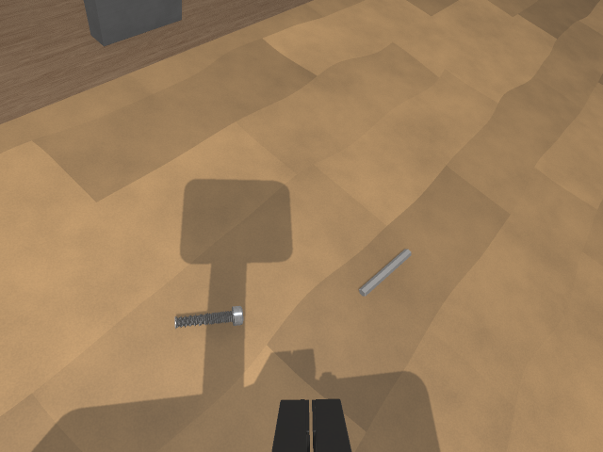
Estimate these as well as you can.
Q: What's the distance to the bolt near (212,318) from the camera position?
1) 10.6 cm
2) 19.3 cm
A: 2) 19.3 cm
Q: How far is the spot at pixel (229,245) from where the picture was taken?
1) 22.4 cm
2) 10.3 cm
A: 1) 22.4 cm
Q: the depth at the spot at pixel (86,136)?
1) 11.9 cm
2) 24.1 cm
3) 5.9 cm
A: 2) 24.1 cm
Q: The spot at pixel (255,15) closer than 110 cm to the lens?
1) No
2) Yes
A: 1) No
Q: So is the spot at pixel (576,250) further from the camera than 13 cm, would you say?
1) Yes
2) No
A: 1) Yes
